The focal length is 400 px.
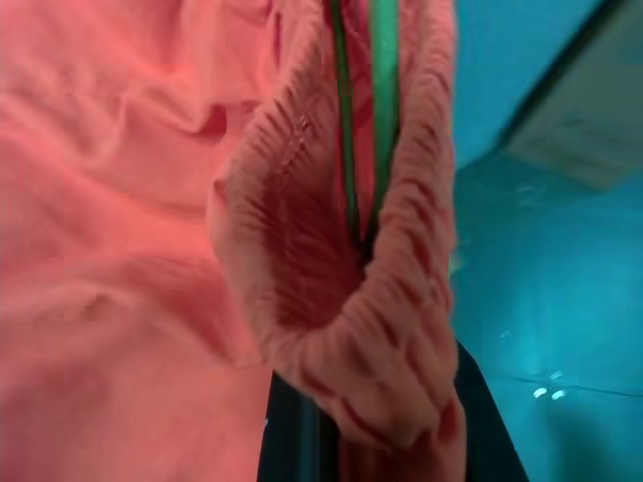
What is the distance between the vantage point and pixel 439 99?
63 mm

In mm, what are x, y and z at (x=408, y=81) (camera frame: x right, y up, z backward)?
(15, 26, -65)

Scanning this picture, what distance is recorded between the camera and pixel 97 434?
10.3 centimetres

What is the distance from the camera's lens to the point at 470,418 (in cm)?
6.1

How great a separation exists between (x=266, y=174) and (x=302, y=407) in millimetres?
39

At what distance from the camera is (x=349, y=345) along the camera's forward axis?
0.199 ft

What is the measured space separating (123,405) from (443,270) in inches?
3.57

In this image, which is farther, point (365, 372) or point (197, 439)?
point (197, 439)

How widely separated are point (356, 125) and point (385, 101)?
1.4 cm

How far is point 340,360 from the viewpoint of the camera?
0.061m

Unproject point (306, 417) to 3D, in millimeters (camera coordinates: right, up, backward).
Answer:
(-2, -27, -60)

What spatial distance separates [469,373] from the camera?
6.5cm

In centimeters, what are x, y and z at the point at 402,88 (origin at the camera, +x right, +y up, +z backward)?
(1.4, 2.5, -6.6)

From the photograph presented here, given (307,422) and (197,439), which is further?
(197,439)

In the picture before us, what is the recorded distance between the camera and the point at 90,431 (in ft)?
0.340

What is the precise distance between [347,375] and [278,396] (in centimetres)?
1.2

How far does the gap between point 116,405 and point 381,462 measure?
0.077 meters

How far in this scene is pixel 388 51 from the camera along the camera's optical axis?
2.54 inches

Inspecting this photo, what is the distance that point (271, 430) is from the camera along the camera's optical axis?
60mm
